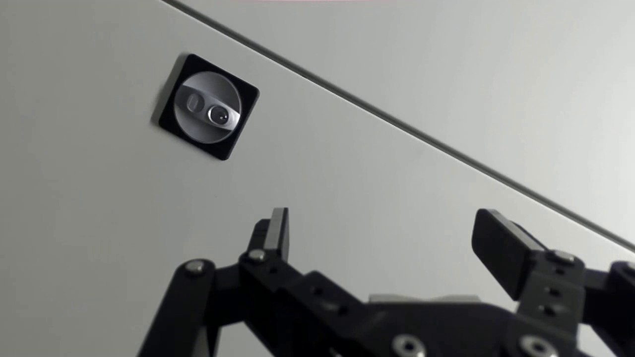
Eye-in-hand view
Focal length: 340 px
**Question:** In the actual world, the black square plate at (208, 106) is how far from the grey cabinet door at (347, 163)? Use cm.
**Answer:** Approximately 14.7 centimetres

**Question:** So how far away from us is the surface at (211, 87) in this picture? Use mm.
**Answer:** Approximately 332 millimetres

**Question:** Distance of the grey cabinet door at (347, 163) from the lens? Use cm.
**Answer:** Approximately 32.9 centimetres

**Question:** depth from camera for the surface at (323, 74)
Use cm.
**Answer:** Approximately 34.2 centimetres

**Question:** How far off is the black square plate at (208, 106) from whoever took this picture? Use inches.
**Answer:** Approximately 13.0 inches

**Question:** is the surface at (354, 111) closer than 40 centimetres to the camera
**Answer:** Yes

